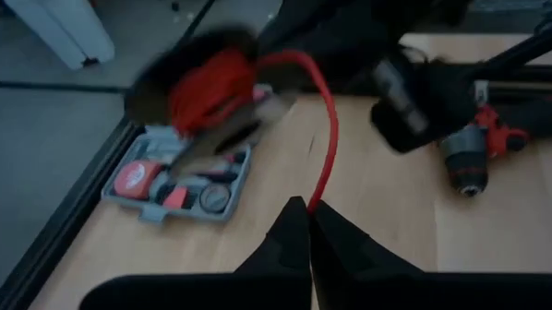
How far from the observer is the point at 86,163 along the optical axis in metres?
1.646

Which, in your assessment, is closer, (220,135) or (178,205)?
(220,135)

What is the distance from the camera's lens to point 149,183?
1.430ft

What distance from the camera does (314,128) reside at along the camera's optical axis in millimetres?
473

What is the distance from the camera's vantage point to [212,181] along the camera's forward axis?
1.384 ft

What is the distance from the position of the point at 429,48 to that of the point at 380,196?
1.051ft

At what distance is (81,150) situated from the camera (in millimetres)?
1718

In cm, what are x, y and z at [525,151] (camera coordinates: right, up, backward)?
(33.1, 0.4, -38.2)

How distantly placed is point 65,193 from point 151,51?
121.4 centimetres

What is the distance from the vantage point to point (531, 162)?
37.2 cm

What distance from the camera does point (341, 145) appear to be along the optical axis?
1.456 ft

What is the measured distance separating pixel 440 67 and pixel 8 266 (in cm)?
181.9

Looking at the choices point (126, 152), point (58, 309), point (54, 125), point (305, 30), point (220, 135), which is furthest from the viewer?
point (54, 125)

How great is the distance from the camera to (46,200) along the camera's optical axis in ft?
5.032

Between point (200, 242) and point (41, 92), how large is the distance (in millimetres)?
2442

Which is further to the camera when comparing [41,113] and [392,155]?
[41,113]

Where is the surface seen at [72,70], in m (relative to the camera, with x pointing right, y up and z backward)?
(-1.528, 0.634, -2.283)

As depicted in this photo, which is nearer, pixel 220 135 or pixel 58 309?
pixel 220 135

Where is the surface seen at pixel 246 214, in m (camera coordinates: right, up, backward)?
(-0.039, -0.080, -0.402)

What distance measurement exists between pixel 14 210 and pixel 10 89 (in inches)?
49.38

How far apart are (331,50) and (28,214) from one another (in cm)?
187.3

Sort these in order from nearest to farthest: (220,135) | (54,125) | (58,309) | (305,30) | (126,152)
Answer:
1. (220,135)
2. (305,30)
3. (58,309)
4. (126,152)
5. (54,125)

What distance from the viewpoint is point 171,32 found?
7.769ft
